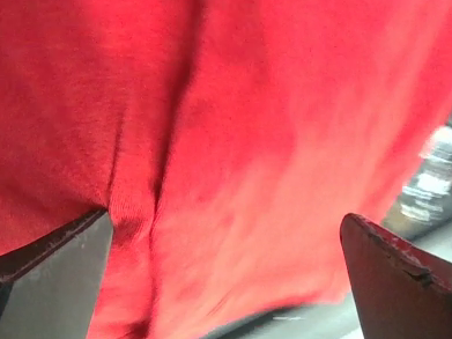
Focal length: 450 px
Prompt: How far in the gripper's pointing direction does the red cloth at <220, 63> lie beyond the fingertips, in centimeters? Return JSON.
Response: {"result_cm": 2.4}

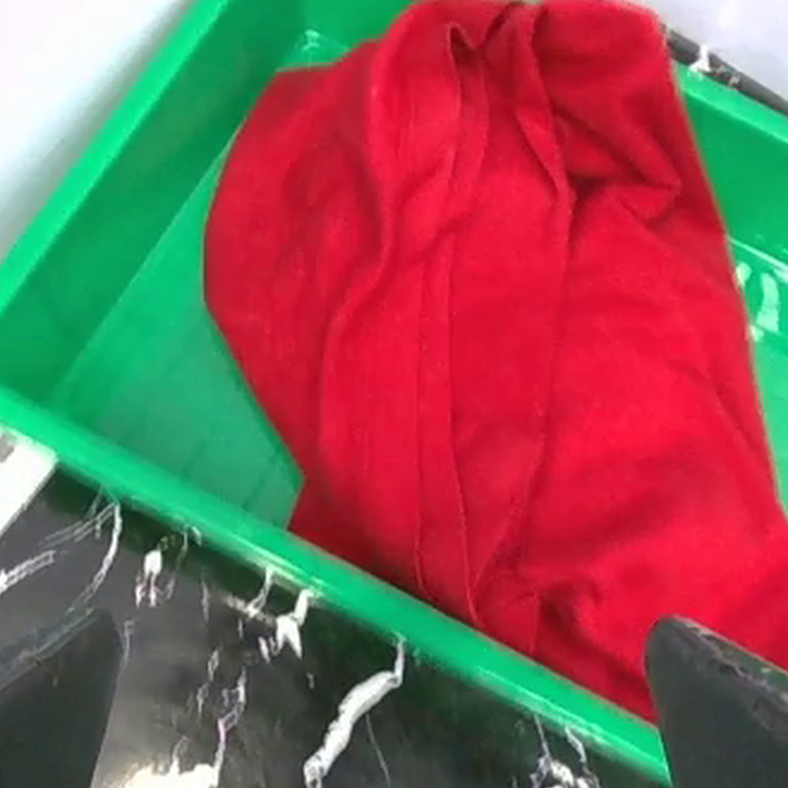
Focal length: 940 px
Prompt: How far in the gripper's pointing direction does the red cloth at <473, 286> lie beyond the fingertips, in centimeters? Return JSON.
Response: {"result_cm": 21.8}

